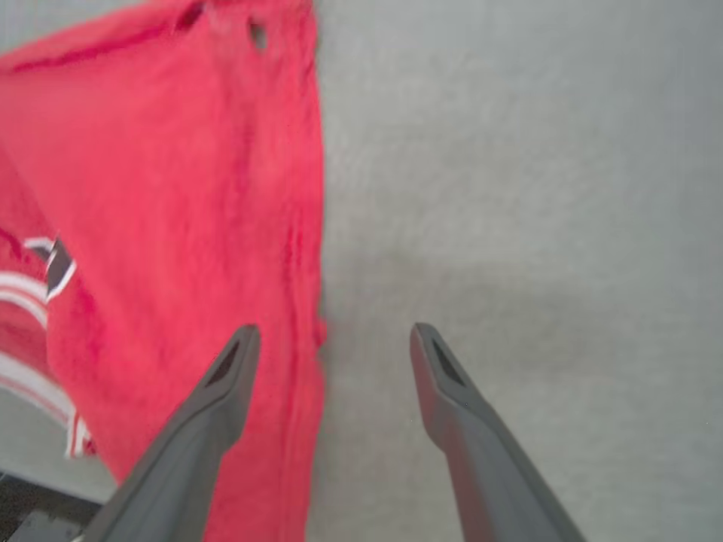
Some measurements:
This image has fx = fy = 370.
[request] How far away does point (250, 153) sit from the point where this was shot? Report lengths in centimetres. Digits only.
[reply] 21.6
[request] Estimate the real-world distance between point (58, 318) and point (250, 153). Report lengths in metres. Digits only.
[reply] 0.143
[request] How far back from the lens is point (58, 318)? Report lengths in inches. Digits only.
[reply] 7.4
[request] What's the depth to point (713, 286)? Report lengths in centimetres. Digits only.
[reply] 21.4
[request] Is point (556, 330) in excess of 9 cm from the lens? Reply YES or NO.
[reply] YES
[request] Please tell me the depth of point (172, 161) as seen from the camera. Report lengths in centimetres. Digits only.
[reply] 20.7
